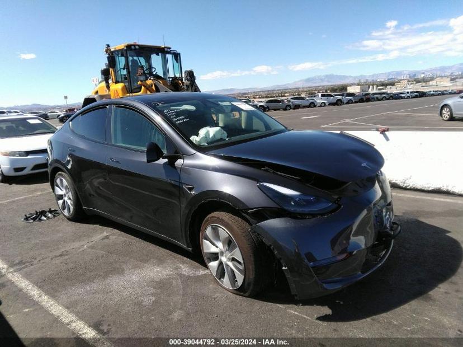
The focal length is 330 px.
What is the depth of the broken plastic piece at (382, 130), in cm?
546.1
